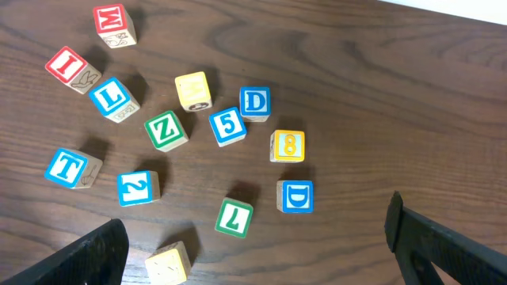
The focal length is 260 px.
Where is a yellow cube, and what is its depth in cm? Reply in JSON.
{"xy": [192, 88], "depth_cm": 25.9}
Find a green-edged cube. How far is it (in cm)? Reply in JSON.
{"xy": [236, 210], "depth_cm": 24.5}
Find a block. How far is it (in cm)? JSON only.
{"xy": [67, 66], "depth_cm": 24.9}
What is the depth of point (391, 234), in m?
0.09
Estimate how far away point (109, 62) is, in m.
0.28
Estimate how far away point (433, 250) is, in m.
0.07
